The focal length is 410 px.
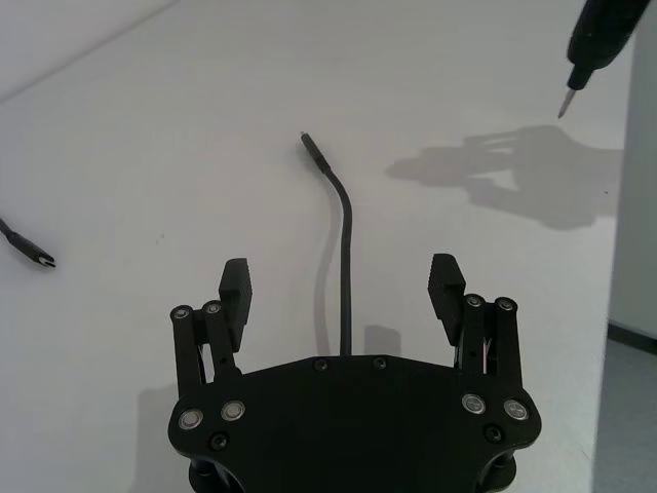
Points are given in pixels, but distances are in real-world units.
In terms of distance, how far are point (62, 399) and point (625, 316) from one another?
1111 mm

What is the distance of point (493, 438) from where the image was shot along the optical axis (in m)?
0.10

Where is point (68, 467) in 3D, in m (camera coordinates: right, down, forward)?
(-0.117, 0.099, 0.180)

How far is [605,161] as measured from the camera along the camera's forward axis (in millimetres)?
268

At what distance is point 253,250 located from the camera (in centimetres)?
24.2

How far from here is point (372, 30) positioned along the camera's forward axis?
430mm

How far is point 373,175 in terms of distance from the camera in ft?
0.91

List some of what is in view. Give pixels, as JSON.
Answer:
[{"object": "cable", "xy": [347, 235]}]

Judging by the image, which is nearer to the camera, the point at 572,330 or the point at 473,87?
the point at 572,330

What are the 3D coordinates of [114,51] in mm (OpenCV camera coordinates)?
(-228, -210, 429)

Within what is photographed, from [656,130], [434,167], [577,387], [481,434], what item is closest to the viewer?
[481,434]

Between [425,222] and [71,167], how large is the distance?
265 millimetres

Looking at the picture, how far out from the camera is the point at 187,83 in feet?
1.24

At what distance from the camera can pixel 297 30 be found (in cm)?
44.4

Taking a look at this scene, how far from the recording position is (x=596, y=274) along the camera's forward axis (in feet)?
0.70

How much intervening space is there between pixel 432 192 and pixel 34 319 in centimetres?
24.9

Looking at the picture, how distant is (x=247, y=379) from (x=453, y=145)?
237 millimetres
